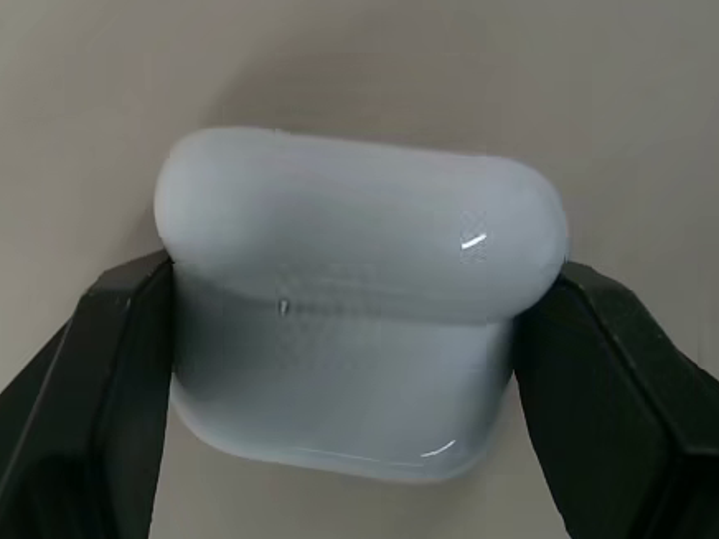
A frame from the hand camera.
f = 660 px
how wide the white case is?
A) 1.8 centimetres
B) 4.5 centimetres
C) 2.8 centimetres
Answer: B
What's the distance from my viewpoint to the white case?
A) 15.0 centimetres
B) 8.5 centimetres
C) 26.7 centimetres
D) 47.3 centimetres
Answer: B
